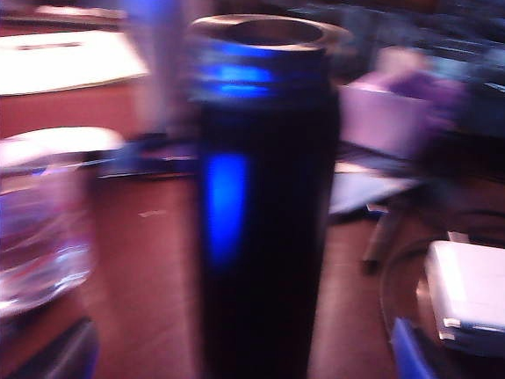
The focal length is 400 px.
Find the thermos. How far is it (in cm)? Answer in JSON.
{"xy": [262, 204], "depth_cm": 14.3}
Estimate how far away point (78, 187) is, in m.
0.385
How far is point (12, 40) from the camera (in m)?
0.759
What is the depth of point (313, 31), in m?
0.142
